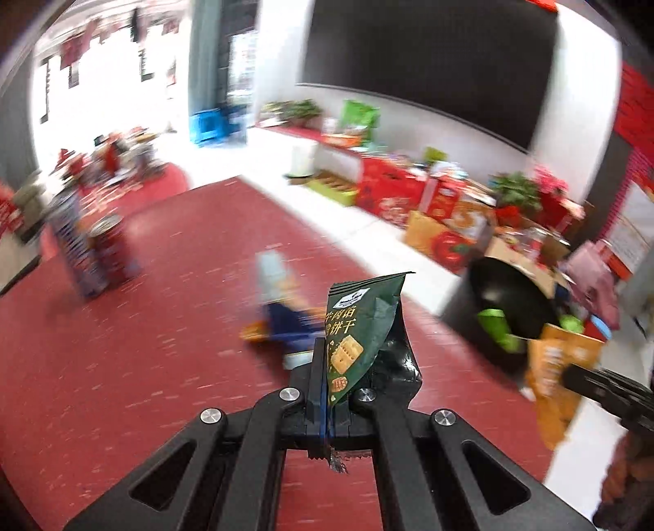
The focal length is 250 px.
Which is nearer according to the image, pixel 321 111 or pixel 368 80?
pixel 368 80

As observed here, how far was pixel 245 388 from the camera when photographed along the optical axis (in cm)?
20.5

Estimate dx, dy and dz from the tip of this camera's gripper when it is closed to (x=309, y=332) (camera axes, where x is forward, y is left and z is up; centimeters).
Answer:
(8.2, 1.7, -1.0)

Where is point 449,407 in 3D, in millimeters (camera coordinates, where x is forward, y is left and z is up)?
(213, -121, -130)

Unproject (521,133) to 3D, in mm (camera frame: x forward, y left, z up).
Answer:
(912, -1064, 811)

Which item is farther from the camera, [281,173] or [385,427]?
[281,173]

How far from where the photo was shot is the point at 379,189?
1.426 metres

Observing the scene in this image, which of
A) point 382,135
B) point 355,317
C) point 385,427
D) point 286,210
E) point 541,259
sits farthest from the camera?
point 382,135

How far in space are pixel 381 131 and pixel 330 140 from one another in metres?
0.390

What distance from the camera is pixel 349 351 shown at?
0.091m

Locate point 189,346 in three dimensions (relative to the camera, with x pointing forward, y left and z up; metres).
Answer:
(0.223, 0.142, -0.068)

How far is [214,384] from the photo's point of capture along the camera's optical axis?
7.94 inches

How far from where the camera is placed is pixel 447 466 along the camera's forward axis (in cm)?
4.7

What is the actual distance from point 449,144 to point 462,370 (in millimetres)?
1603

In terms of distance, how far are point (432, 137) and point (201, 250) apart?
1.648 meters

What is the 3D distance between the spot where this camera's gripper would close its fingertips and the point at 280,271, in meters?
0.116

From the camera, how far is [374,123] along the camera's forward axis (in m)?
1.521

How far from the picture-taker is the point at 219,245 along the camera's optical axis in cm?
33.9

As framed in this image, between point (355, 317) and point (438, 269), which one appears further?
point (438, 269)

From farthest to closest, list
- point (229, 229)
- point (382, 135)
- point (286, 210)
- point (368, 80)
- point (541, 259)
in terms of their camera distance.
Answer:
point (382, 135), point (368, 80), point (541, 259), point (286, 210), point (229, 229)

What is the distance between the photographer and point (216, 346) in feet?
0.753

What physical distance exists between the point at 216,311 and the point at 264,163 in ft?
6.794

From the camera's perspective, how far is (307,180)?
1.724m

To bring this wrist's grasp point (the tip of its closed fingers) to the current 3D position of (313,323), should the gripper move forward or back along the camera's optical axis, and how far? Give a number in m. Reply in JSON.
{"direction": "forward", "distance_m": 0.085}

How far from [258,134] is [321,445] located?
2531mm

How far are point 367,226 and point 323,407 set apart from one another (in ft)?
4.695

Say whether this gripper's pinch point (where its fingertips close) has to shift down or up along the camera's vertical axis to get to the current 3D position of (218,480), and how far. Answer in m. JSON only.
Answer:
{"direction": "down", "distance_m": 0.021}
